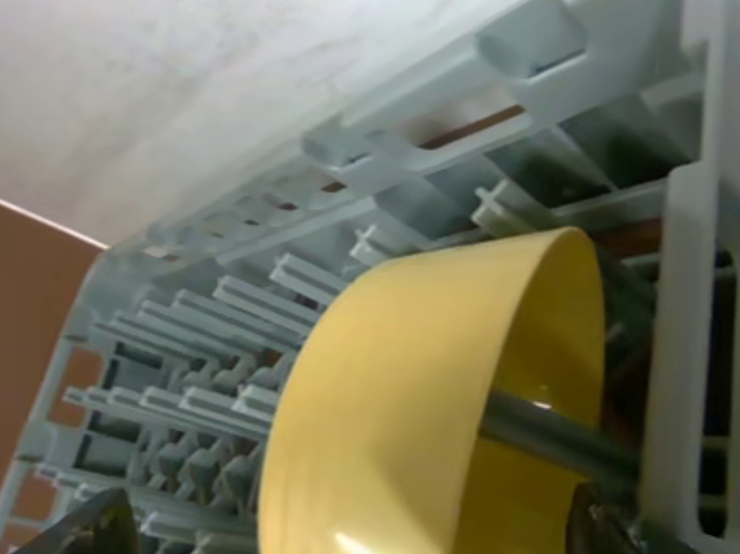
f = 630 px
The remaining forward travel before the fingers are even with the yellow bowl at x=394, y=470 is 1.8 centimeters.
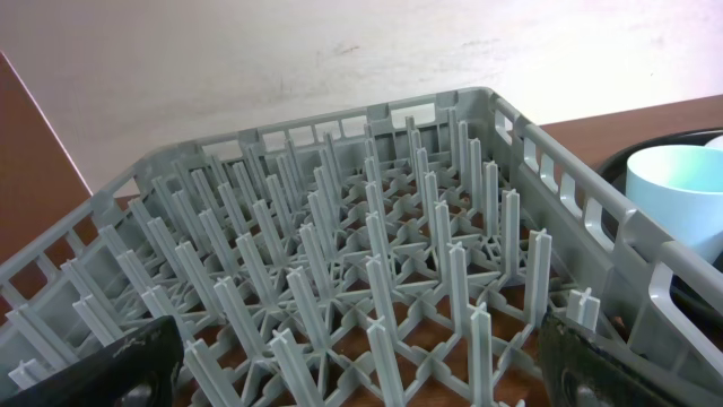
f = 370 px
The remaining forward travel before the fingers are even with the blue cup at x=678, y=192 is 15.6 centimeters.
